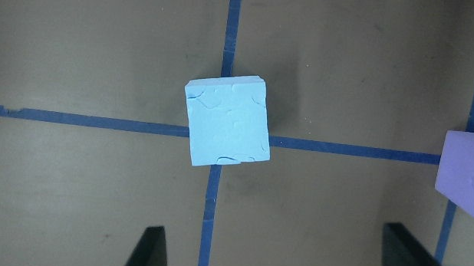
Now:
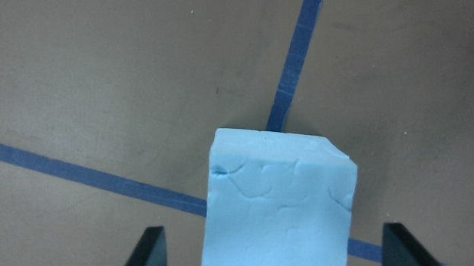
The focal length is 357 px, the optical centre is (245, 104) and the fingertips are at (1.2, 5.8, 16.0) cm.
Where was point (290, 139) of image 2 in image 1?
[234, 78]
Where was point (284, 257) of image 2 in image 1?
[234, 138]
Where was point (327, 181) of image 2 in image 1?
[250, 92]
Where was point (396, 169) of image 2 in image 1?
[305, 89]
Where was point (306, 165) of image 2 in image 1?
[238, 86]
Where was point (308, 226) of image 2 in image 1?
[244, 119]
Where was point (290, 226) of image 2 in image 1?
[234, 120]
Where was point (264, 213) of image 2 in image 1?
[219, 116]
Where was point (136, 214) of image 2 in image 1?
[149, 143]
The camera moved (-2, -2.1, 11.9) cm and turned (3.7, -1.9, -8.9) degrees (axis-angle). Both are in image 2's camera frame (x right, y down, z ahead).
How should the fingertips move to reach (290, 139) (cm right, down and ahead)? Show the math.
In image 1: (234, 78)
Lens distortion: small
Without the rotation = (234, 78) rotated by (-3.7, 1.9, 8.9) degrees = (248, 101)
Parallax in x = 248 - 290 = -42 px
Pixels from centre = 248 - 245 = 3 px
Depth = (focal length × move right - pixels from centre × move ahead) / parallax = (357 × (-2) - 3 × 11.9) / (-42) = (-714 - 35.7) / (-42) = -749.7 / (-42) = 17.9 cm
Right of the camera = (x - centre x) × depth / focal length = (290 - 245) × 17.9 / 357 = 2.3 cm
Down from the camera = (y - centre y) × depth / focal length = (139 - 104) × 17.9 / 357 = 1.8 cm
From the fingertips = (right, down, depth) - fingertips = (2.3, 1.8, 17.9) - (1.2, 5.8, 16.0) = (1.1, -4.0, 1.9) cm
Would the fingertips close on that exact spot? no
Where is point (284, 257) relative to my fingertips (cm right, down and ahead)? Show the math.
In image 1: (234, 138)
Lens distortion: small
Without the rotation = (234, 138) rotated by (-3.7, 1.9, 8.9) degrees = (239, 160)
Parallax in y = 160 - 257 = -97 px
Pixels from centre = 160 - 104 = 56 px
Depth = (focal length × move down - pixels from centre × move ahead) / parallax = (357 × (-2.1) - 56 × 11.9) / (-97) = (-749.7 - 666.4) / (-97) = -1416.1 / (-97) = 14.6 cm
Right of the camera = (x - centre x) × depth / focal length = (284 - 245) × 14.6 / 357 = 1.6 cm
Down from the camera = (y - centre y) × depth / focal length = (257 - 104) × 14.6 / 357 = 6.3 cm
From the fingertips = (right, down, depth) - fingertips = (1.6, 6.3, 14.6) - (1.2, 5.8, 16.0) = (0.4, 0.5, -1.4) cm
Would the fingertips close on that exact spot? yes
